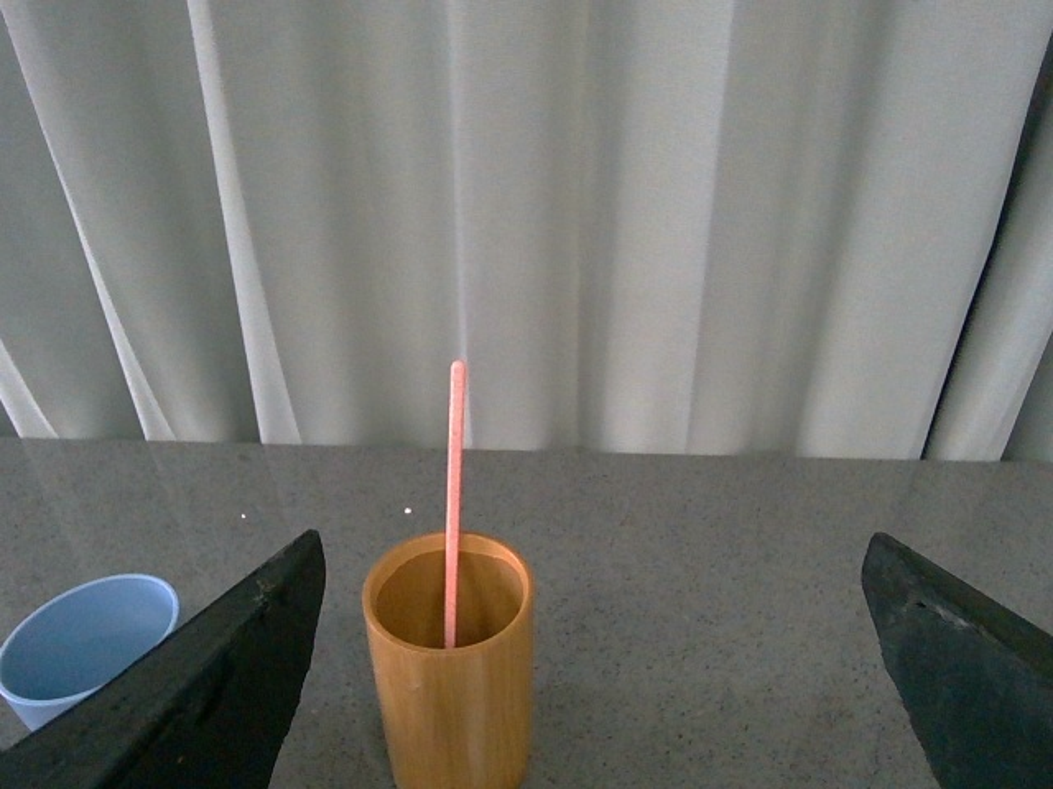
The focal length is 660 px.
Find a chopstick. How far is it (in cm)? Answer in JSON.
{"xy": [453, 493], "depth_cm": 33.5}
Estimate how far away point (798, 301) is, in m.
0.58
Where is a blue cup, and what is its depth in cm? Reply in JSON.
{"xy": [84, 645], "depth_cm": 35.2}
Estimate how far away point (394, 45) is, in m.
0.50
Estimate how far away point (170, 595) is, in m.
0.34
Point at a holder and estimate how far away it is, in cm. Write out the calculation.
Location: (446, 671)
Opposite edges: (372, 660), (532, 660)
Apparent span = 532 - 372 = 160 px
True span ~ 7.5 cm
Depth = focal length * true span / apparent span = 660 * 7.5 / 160 = 30.9 cm
